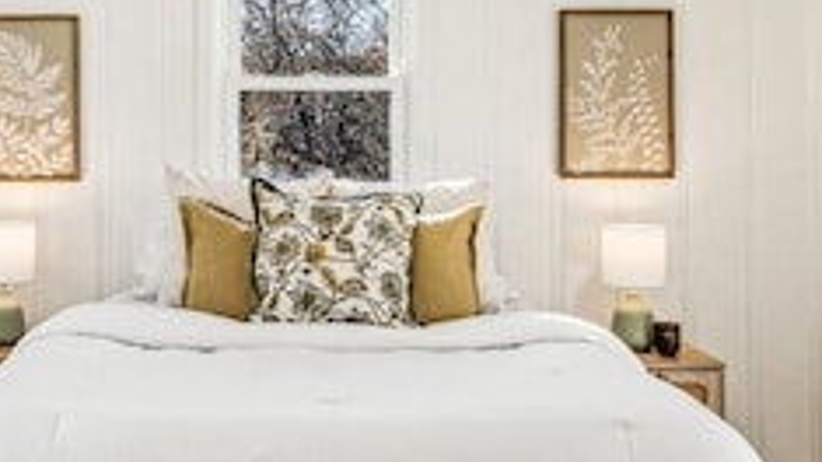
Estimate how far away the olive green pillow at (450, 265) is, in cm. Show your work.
Edge pixels: (448, 212), (447, 322)
True size ≈ 31.8 cm
Size in the image = sqrt((448 - 447)^2 + (322 - 212)^2) = 110 px
Focal length ≈ 1130 px
Distance from the camera = focal length * true size / size in the image = 1130 * 31.8 / 110 = 326.7 cm
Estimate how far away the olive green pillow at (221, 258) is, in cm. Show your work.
Edge pixels: (214, 202), (215, 316)
True size ≈ 33.0 cm
Size in the image = sqrt((215 - 214)^2 + (316 - 202)^2) = 114 px
Distance from the camera = focal length * true size / size in the image = 1130 * 33.0 / 114 = 327.1 cm
